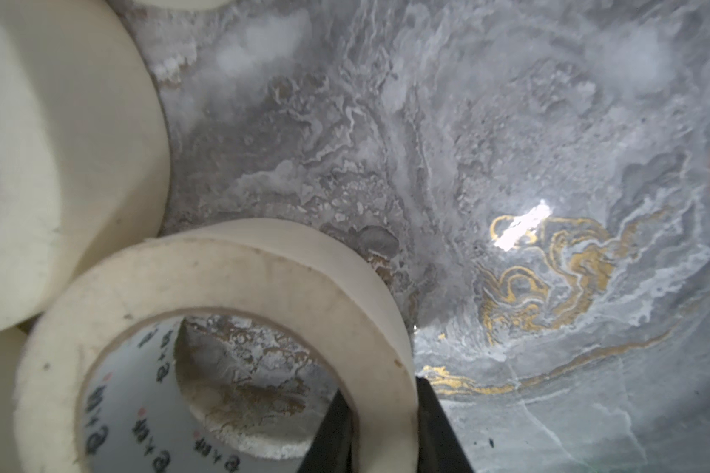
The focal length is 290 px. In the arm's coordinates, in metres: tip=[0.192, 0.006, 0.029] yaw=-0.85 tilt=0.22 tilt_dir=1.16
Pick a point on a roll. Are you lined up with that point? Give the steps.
Roll: pixel (107, 429)
Where the gripper would land: (389, 396)
Error right in the picture ≈ -0.089 m
Error up in the picture ≈ -0.008 m
Picture right, in the arm's axes = (cos(yaw), sin(yaw)) = (cos(-0.85), sin(-0.85)) = (0.660, -0.751)
Picture up, in the arm's axes = (-sin(yaw), cos(yaw)) = (0.751, 0.660)
Move = error right × picture right + error up × picture up = -0.089 × (0.660, -0.751) + (-0.008) × (0.751, 0.660) = (-0.065, 0.062) m
Goal = tip + move = (0.192, 0.006) + (-0.065, 0.062) = (0.127, 0.068) m
Distance to move = √((-0.065)² + 0.062²) = 0.090 m
Lined up (within 0.02 m)? 0.090 ≥ 0.02, so no
